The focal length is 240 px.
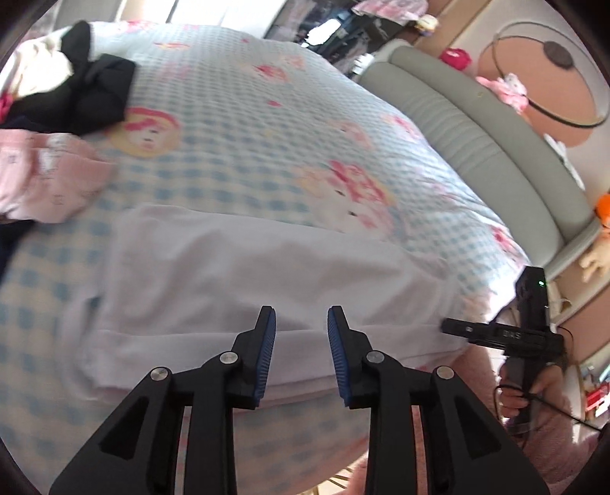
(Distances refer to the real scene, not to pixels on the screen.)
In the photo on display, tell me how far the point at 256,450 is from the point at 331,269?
152 mm

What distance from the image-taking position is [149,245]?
127mm

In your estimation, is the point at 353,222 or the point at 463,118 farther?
the point at 463,118

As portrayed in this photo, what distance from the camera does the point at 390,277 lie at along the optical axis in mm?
217

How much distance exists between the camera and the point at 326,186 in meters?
0.328

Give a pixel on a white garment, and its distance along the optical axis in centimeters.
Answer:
(244,274), 15.2 centimeters

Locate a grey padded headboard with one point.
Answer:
(496, 152)

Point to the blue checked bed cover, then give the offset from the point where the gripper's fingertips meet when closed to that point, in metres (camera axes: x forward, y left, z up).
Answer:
[236, 114], offset (0.212, 0.106, 0.271)

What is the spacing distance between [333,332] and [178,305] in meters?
0.087

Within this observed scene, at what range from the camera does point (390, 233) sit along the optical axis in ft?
1.104

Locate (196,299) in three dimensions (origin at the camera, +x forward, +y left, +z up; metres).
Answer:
(0.127, 0.060, -0.028)

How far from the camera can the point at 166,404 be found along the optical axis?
51 millimetres

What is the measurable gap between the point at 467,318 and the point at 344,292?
0.850 feet

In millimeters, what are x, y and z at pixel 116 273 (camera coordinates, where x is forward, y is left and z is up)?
(106, 107, -12)

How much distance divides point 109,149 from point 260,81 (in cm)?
51.2

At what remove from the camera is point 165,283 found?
0.391 ft

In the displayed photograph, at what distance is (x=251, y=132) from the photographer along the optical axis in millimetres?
327

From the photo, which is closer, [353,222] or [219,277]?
[219,277]

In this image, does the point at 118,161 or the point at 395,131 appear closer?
the point at 118,161

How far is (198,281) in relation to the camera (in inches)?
5.19
